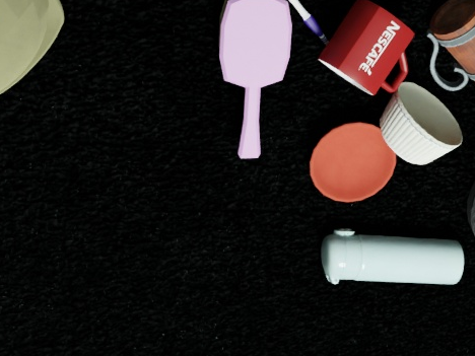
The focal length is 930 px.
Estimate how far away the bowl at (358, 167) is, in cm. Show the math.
Edge pixels: (309, 162), (396, 162)
Real size parallel to the image plane: about 12.2 cm
Apparent size = 396 - 309 = 87 px
Depth = focal length * real size / apparent size = 930 * 12.2 / 87 = 130.4 cm
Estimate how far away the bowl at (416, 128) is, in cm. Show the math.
Edge pixels: (399, 85), (459, 146)
Real size parallel to the image plane: about 11.6 cm
Apparent size = sqrt((459 - 399)^2 + (146 - 85)^2) = 86 px
Depth = focal length * real size / apparent size = 930 * 11.6 / 86 = 125.4 cm
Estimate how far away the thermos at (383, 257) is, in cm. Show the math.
Edge pixels: (320, 257), (464, 258)
Real size parallel to the image plane: about 21.0 cm
Apparent size = sqrt((464 - 320)^2 + (258 - 257)^2) = 144 px
Depth = focal length * real size / apparent size = 930 * 21.0 / 144 = 135.6 cm
